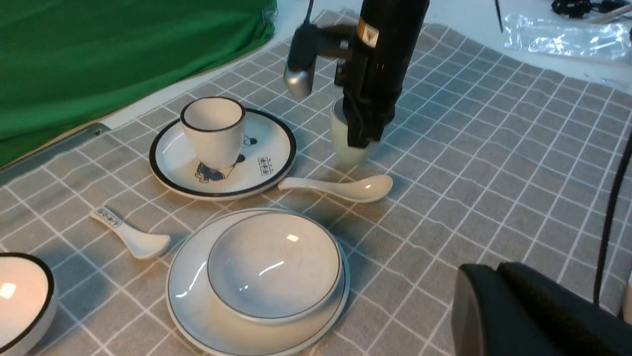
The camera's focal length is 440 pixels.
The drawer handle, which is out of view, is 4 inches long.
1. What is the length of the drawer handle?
The drawer handle is 4 inches long.
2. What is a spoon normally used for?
A spoon is normally used for scooping, stirring or eating food.
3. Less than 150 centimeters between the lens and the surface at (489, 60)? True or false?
true
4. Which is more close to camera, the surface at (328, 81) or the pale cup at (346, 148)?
the pale cup at (346, 148)
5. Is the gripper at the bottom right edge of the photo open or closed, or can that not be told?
It can't be told, because only a dark part shows at the bottom right edge and no pair of jaws is clearly visible.
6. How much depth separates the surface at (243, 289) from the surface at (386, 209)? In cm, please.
roughly 11.3 centimeters
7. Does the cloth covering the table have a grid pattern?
Yes, the tablecloth has a grid pattern.
